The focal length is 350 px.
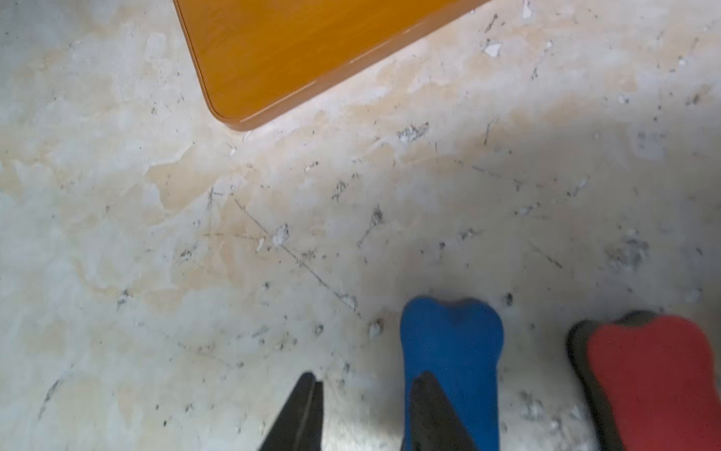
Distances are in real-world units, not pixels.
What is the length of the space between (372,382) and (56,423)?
15.5 cm

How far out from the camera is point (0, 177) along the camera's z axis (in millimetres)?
195

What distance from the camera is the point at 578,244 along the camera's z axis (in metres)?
0.143

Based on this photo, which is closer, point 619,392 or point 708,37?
point 619,392

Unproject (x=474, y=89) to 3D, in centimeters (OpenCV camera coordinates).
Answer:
(5.2, -5.9, 15.5)

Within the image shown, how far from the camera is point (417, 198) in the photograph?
0.155 metres

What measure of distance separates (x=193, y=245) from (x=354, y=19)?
129 millimetres

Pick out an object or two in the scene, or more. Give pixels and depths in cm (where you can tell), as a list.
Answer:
- red eraser [664,400]: 11.7 cm
- blue eraser [449,353]

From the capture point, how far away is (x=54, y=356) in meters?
0.176

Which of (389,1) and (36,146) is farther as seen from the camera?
(36,146)

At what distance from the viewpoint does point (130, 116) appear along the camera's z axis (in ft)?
0.606

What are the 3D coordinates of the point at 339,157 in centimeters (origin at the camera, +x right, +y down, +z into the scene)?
(-1.0, -3.1, 16.3)

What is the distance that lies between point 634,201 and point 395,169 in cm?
9.6

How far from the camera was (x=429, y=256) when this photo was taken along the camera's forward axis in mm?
151

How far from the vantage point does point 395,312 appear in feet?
0.497

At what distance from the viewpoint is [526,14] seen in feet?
0.509

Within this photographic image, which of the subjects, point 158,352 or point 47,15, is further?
point 47,15

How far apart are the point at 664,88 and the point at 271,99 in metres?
0.171
